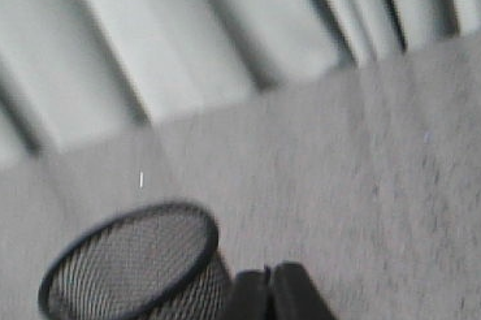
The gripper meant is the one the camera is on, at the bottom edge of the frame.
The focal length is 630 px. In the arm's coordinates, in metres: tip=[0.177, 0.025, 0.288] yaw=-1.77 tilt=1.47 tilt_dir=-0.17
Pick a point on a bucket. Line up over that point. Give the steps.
Bucket: at (131, 279)
Spot straight below the gripper: below the picture
Offset right in the picture ≈ -0.116 m
Offset up in the picture ≈ 0.185 m
Picture right, in the arm's axes = (cos(yaw), sin(yaw)) = (cos(-1.77), sin(-1.77)) = (-0.198, -0.980)
Picture up, in the arm's axes = (-sin(yaw), cos(yaw)) = (0.980, -0.198)
Move = offset right * picture right + offset up * picture up = -0.116 * (-0.198, -0.980) + 0.185 * (0.980, -0.198) = (0.204, 0.077) m
Goal = tip + move = (0.177, 0.025) + (0.204, 0.077) = (0.381, 0.102) m
Length of the move = sqrt(0.204^2 + 0.077^2) = 0.218 m
Already lined up (within 0.02 m)? 0.218 >= 0.02, so no
